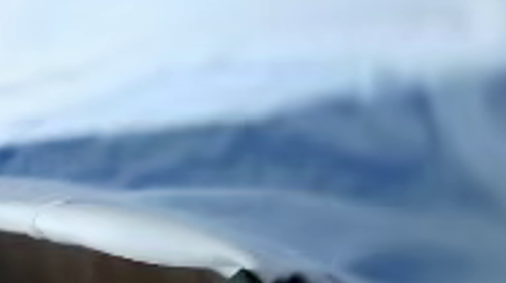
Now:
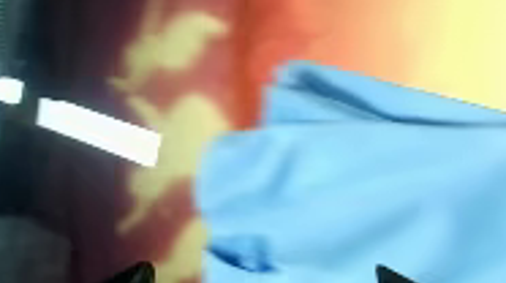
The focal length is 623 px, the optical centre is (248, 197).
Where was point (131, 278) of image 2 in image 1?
on the gripper
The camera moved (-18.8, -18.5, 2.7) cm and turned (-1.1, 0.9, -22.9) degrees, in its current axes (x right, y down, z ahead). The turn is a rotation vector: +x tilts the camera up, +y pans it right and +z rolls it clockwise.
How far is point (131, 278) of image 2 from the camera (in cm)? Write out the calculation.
Match in image 1: it moves with the camera, so can't triangulate
Depth by eye: about 15.1 cm
